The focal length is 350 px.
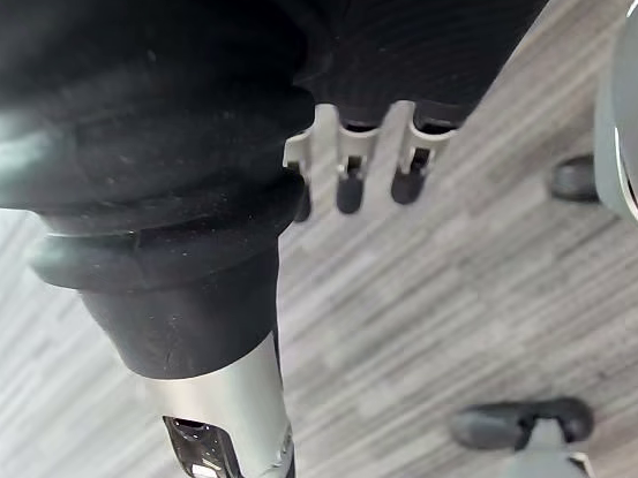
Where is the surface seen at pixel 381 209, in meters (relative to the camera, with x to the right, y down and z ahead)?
(0.105, -0.051, 0.590)

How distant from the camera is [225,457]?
6.9 centimetres

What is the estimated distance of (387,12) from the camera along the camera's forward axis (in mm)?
70

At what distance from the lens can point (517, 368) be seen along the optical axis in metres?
0.511

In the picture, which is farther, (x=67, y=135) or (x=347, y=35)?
(x=347, y=35)

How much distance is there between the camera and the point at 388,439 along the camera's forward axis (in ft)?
1.860

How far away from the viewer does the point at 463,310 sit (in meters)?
0.538

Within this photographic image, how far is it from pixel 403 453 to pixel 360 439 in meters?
0.072

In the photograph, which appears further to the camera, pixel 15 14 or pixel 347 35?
pixel 347 35

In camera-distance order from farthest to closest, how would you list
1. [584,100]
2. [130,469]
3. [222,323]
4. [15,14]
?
[130,469] → [584,100] → [222,323] → [15,14]

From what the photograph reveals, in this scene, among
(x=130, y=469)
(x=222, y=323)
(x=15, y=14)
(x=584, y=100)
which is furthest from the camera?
(x=130, y=469)

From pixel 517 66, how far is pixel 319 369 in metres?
0.580

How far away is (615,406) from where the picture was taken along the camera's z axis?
473mm

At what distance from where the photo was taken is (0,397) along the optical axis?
3.172ft

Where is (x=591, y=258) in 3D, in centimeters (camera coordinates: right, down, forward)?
(38.7, 2.8, 49.2)

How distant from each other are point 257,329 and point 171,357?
1.6cm

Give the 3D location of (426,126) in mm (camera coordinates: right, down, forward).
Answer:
(39, -41, 127)

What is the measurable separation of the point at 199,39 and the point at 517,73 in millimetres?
617

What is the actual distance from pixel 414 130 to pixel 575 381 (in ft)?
1.778

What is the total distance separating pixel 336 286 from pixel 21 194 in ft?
1.883

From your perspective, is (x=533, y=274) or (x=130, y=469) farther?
(x=130, y=469)

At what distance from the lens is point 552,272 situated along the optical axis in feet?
1.659

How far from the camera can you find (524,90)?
52.5 cm
